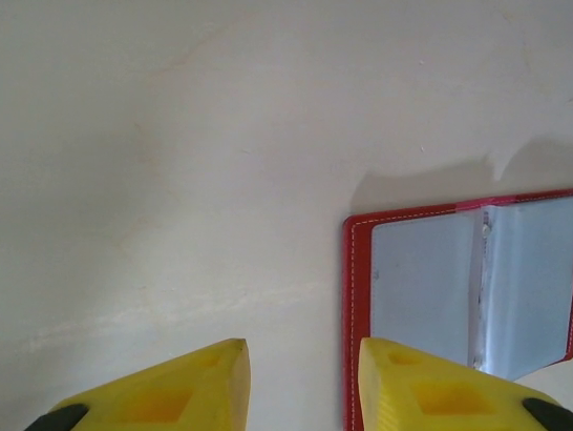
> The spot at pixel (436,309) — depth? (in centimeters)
18.8
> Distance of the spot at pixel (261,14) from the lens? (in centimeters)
14.1
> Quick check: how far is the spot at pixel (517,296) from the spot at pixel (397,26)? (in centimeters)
14.4
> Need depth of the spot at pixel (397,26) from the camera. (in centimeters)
16.2
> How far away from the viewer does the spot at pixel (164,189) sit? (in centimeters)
14.1
